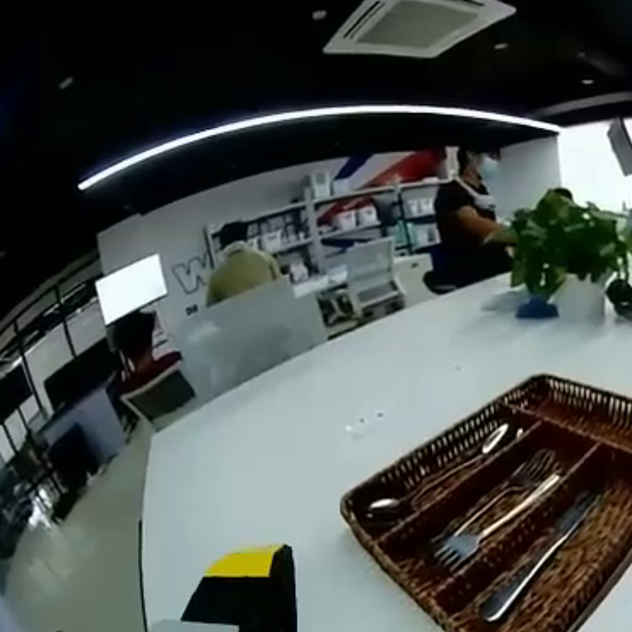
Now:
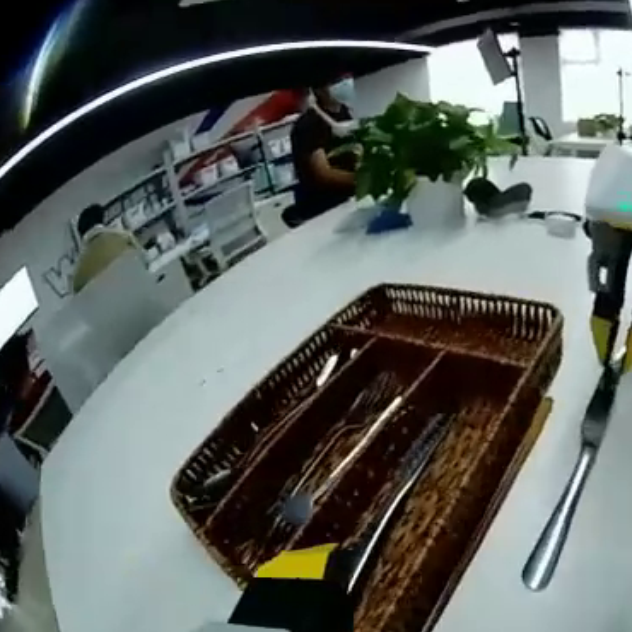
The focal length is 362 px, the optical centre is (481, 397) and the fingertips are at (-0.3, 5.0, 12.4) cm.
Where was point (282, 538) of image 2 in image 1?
[444, 562]
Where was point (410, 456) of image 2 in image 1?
[563, 519]
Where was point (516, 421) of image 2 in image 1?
out of view
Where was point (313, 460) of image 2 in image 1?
[478, 509]
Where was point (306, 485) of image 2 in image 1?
[471, 527]
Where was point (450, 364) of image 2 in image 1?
[601, 453]
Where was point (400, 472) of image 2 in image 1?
[554, 530]
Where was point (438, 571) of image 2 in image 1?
[577, 605]
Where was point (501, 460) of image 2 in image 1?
out of view
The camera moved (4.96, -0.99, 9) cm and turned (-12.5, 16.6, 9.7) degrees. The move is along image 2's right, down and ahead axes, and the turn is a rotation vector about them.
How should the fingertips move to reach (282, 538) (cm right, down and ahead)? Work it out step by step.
In image 1: (444, 562)
Lens distortion: too large to triangulate
Estimated depth ≈ 24.0 cm
Right of the camera ≈ -15.9 cm
Down from the camera ≈ 11.3 cm
Offset = (right, down, depth) - fingertips = (-15.9, 11.3, 24.0) - (-0.3, 5.0, 12.4) = (-15.6, 6.3, 11.6) cm
Would closing now pinch that exact spot? no
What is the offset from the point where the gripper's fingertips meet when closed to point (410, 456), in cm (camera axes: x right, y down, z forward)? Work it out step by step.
In image 1: (563, 519)
Lens distortion: too large to triangulate
Estimated depth ≈ 29.2 cm
Right of the camera ≈ -5.9 cm
Down from the camera ≈ 4.9 cm
Offset = (right, down, depth) - fingertips = (-5.9, 4.9, 29.2) - (-0.3, 5.0, 12.4) = (-5.6, -0.1, 16.8) cm
Would closing now pinch that exact spot? no
